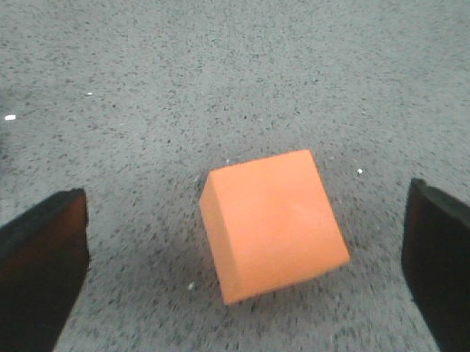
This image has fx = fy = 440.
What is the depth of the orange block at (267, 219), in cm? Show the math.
Real span ≈ 6.5 cm
Edges: (250, 161), (288, 284)
Span in the image = √((288 − 250)² + (284 − 161)²) = 129 px
Depth = focal length × real span / span in the image = 440 × 6.5 / 129 = 22.2 cm
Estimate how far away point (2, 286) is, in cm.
6.8
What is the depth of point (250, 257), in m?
0.217
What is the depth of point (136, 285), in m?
0.257
